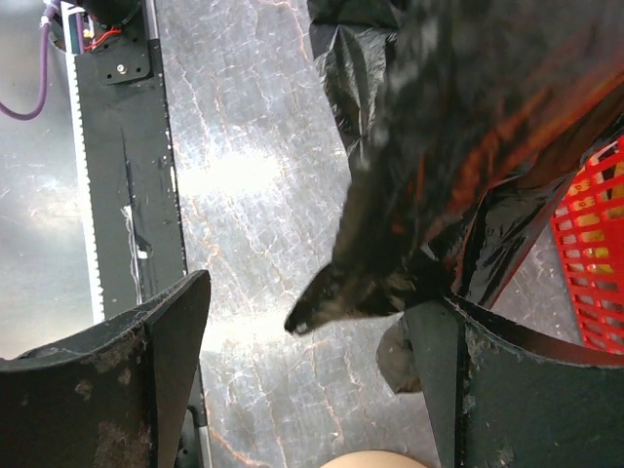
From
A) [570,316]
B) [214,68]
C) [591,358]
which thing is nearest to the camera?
[591,358]

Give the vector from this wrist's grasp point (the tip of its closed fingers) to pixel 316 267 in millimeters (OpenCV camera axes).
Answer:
(9, 20, 300)

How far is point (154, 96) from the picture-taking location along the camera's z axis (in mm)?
482

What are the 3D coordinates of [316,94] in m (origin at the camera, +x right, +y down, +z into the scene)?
(0.007, -0.170, 0.458)

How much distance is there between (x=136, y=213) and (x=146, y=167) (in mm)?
59

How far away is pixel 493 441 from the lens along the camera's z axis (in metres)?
0.078

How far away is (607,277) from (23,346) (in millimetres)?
652

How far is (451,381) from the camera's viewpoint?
100 mm

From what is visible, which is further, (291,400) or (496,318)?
(291,400)

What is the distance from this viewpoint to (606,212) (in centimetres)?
29.9

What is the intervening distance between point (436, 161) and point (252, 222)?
0.386 meters

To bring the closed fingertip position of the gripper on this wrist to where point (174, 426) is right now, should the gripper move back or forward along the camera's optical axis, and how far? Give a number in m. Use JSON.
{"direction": "back", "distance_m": 0.038}

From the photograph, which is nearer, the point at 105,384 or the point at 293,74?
the point at 105,384

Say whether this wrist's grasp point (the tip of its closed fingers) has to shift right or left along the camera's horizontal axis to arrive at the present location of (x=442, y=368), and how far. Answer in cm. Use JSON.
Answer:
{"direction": "right", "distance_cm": 3.9}

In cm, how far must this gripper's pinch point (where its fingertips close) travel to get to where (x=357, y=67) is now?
9.6

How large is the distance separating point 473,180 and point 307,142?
381mm

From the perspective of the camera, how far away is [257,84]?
0.468 meters

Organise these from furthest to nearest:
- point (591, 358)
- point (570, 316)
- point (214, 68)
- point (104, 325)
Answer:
point (214, 68)
point (570, 316)
point (104, 325)
point (591, 358)

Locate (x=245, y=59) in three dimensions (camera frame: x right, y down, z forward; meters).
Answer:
(-0.081, -0.217, 0.471)

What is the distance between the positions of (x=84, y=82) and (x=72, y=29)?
0.078m

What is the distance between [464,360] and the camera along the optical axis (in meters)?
0.092

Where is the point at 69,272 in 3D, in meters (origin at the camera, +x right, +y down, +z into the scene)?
(-0.308, 0.048, 0.485)

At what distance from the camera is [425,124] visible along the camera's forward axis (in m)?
0.083

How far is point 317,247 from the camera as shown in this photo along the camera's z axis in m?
0.450

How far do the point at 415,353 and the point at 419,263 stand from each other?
43 mm

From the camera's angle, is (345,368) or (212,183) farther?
(212,183)

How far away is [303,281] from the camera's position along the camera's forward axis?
1.475 ft
